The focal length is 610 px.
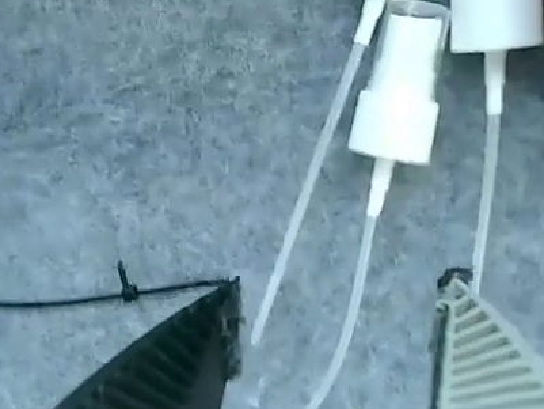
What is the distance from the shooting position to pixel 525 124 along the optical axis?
17.6cm

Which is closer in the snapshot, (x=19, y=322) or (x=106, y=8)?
(x=106, y=8)

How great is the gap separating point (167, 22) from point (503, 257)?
123 millimetres

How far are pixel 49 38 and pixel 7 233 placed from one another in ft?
0.217

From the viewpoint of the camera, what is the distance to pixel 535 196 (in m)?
0.180

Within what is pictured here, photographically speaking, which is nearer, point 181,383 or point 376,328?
point 181,383

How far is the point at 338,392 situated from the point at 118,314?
7.8cm

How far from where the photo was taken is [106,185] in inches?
7.76

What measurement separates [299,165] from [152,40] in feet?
0.191

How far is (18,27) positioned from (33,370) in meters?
0.117

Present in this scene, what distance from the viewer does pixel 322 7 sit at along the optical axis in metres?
0.176

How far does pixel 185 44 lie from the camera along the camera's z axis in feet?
0.603

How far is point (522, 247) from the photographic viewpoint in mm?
184

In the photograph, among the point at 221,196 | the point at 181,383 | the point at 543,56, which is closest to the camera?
the point at 181,383

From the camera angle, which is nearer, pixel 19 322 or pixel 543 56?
pixel 543 56

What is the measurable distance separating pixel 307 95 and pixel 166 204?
5.6cm

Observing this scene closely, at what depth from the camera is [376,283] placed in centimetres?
19.2

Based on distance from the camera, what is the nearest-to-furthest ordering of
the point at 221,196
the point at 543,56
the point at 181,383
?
the point at 181,383
the point at 543,56
the point at 221,196

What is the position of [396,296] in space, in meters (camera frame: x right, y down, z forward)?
(0.039, 0.029, 0.192)

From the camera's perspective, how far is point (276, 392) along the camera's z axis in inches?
8.09

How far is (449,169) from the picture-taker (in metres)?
0.182

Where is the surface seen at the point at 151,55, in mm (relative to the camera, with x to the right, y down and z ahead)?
(-37, -45, 186)

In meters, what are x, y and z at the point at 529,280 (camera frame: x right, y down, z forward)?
(0.077, 0.023, 0.186)
